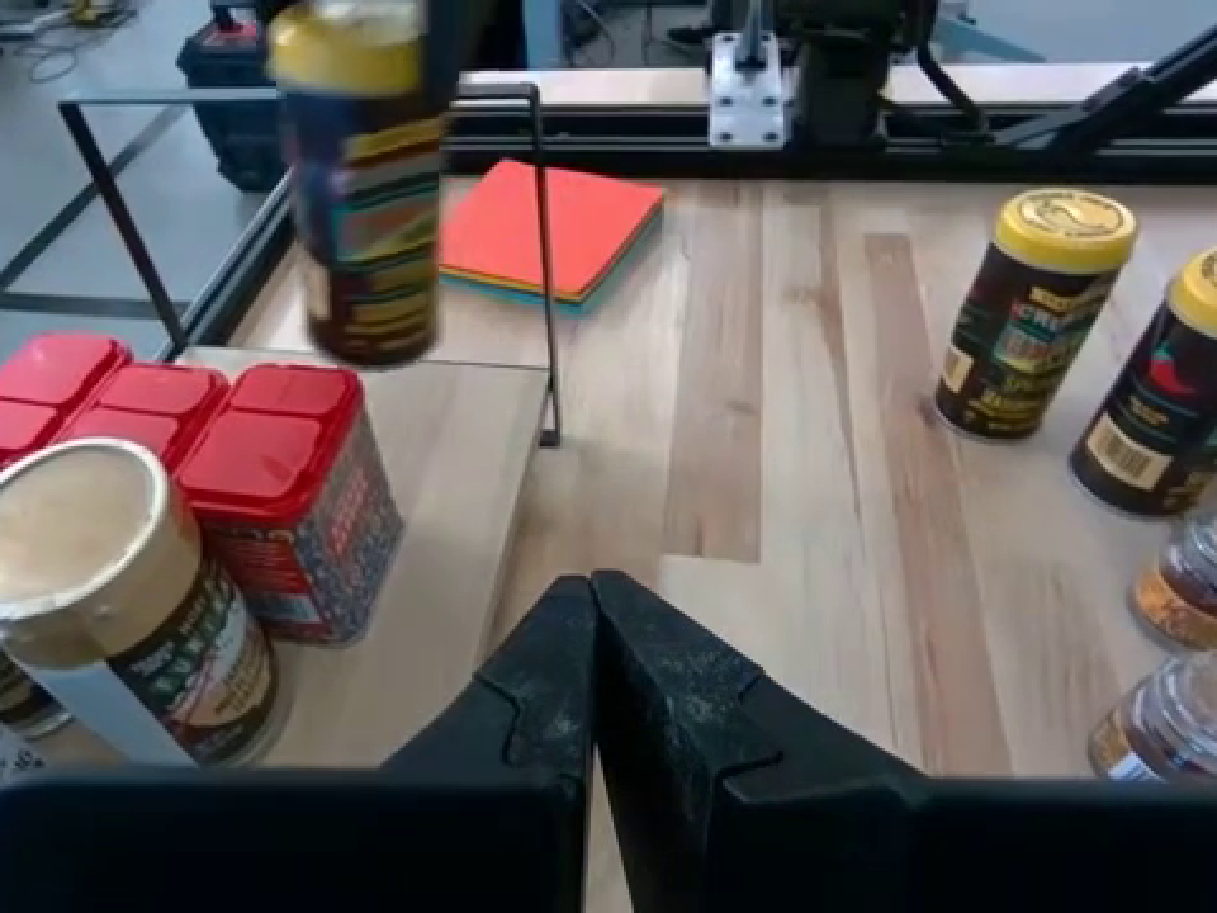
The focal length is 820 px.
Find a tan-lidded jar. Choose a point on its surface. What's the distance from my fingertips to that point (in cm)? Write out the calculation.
Where the fingertips would meet: pixel (581, 607), depth ≈ 11.0 cm
Tan-lidded jar: pixel (79, 571), depth ≈ 19.6 cm
Ahead = object depth − fingertip depth = 19.6 − 11.0 = 8.6 cm
Right of the fingertips ≈ -11.2 cm
Down from the fingertips ≈ 0.7 cm
Straight-line distance = √(ahead² + right² + down²) = √(8.6² + (-11.2)² + 0.7²) = 14.1 cm
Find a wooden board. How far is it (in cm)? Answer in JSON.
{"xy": [452, 409], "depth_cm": 38.1}
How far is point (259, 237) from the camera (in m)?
0.555
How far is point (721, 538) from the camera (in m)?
0.372
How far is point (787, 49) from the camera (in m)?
0.641
